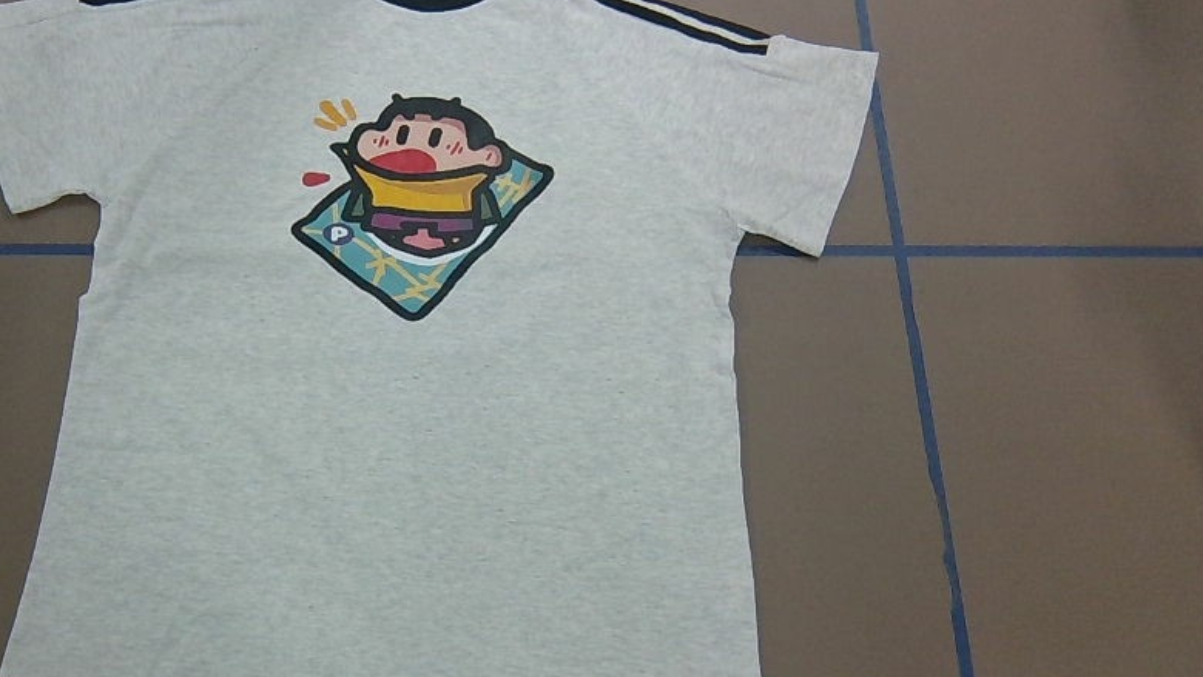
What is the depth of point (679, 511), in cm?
82.0
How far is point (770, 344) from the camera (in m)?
0.870
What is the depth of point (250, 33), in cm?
97.4
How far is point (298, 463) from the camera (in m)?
0.824
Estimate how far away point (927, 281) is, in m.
0.894
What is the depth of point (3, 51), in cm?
95.4
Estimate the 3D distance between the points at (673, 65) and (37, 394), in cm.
61.3
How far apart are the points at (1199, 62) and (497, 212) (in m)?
0.660
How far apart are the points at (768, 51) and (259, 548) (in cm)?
62.0
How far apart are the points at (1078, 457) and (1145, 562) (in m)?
0.089
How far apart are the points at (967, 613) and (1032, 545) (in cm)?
7.9
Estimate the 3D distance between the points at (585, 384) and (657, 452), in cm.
7.8
